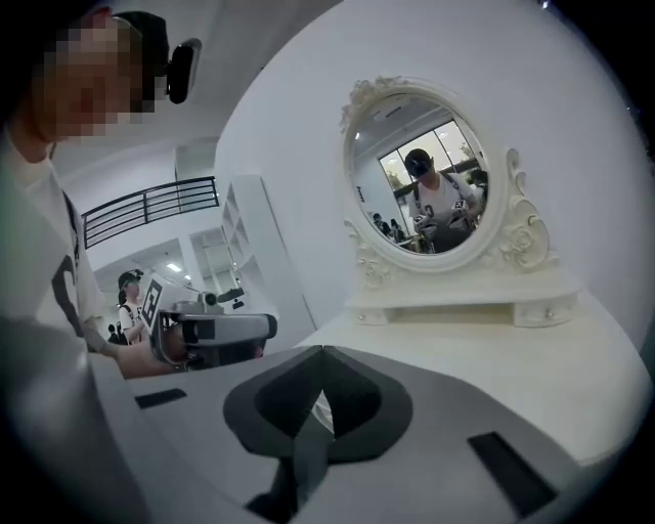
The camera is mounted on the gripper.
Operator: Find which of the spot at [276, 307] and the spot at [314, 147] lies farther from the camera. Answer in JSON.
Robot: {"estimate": "spot at [276, 307]"}
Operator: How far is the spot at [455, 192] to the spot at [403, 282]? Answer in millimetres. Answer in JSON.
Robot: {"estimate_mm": 345}
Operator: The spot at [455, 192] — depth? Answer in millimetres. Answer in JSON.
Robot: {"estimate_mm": 351}
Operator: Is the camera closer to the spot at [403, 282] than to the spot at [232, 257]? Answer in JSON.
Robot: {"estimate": true}
